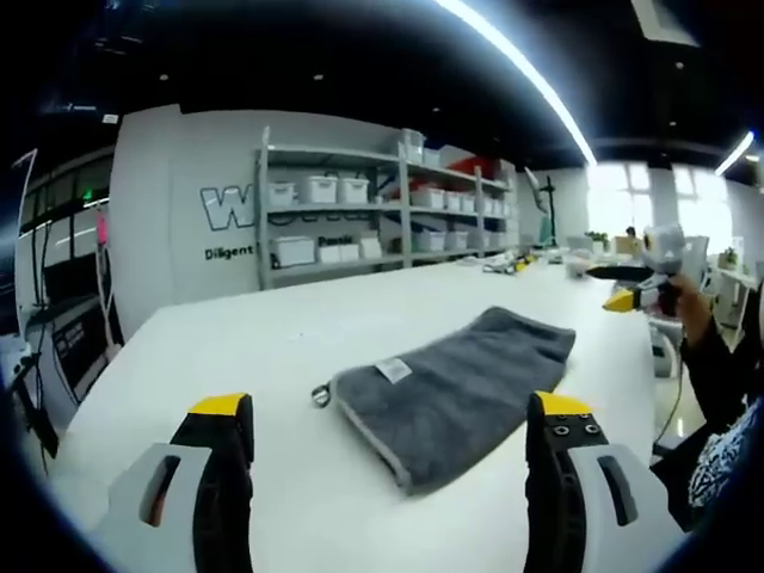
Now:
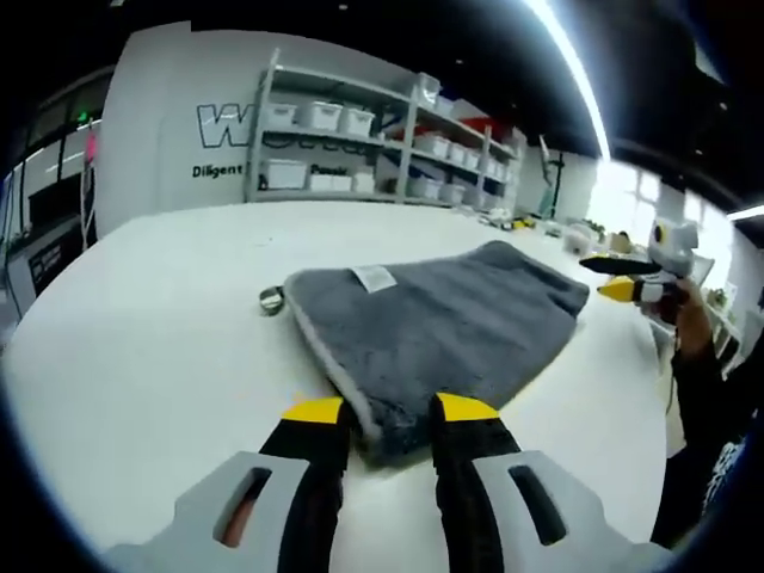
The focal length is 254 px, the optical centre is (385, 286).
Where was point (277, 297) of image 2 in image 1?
[324, 393]
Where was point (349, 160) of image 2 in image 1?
[352, 227]
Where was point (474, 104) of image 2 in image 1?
[459, 147]
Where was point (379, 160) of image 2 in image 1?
[381, 222]
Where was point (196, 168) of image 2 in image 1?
[208, 251]
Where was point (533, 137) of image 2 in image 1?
[520, 166]
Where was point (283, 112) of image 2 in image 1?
[283, 191]
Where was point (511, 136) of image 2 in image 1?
[500, 169]
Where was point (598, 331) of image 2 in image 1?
[592, 362]
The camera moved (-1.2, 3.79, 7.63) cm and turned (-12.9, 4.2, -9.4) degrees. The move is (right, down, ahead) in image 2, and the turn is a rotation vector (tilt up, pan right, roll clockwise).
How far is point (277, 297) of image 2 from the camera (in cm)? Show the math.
Same point in image 1: (324, 393)
Lens distortion: too large to triangulate
Depth by eye ≈ 21.7 cm
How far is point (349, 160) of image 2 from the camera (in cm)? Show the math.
Same point in image 1: (352, 227)
Lens distortion: too large to triangulate
Depth by eye ≈ 286.1 cm
